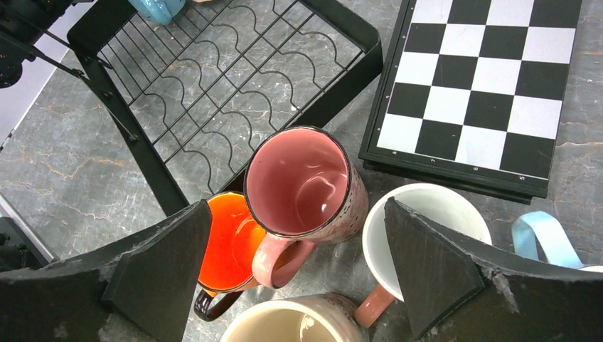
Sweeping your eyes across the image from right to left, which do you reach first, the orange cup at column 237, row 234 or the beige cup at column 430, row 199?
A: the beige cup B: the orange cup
A
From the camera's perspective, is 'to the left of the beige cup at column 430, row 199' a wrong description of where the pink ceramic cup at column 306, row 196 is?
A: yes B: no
B
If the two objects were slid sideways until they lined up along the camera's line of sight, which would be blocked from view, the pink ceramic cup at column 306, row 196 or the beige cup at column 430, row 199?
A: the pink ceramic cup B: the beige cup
A
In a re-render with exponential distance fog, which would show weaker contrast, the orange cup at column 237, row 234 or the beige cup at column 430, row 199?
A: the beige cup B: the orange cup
B
